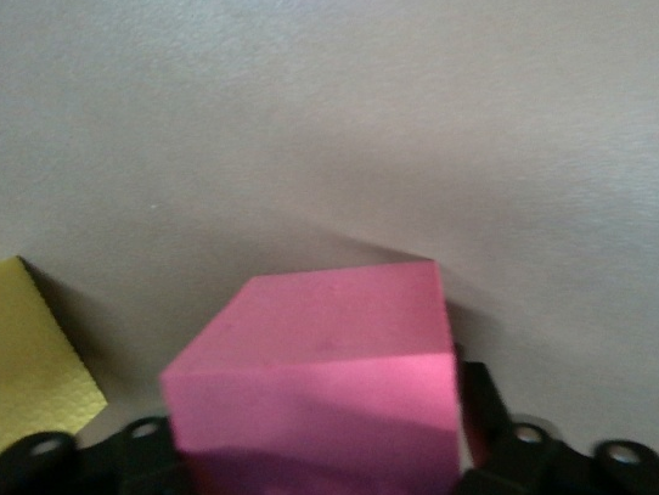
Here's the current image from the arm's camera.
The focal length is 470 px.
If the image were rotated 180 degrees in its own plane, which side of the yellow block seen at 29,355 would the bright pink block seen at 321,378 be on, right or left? Left
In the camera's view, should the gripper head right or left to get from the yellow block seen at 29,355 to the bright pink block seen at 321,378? Right
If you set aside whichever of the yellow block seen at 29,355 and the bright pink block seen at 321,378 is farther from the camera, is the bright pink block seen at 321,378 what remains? Yes
